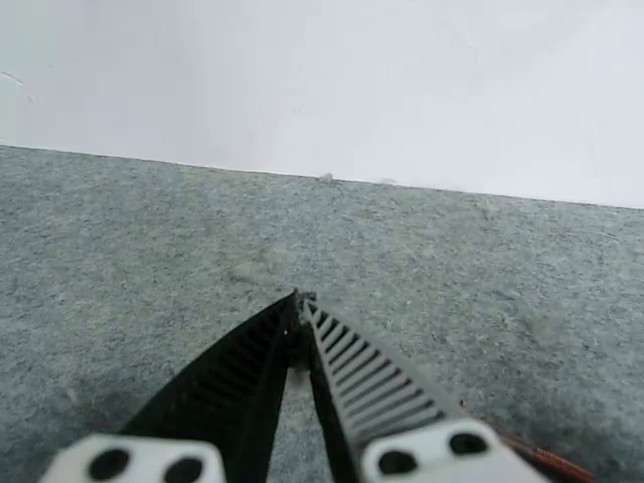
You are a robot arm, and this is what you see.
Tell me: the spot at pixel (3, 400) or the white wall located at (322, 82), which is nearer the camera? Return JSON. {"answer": "spot at pixel (3, 400)"}
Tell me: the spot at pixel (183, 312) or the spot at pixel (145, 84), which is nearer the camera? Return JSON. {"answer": "spot at pixel (183, 312)"}
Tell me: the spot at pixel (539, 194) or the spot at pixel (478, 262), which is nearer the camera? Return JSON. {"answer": "spot at pixel (478, 262)"}
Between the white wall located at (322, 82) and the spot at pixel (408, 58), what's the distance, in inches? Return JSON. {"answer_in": 3.1}
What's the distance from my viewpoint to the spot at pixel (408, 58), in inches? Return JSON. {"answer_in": 15.8}
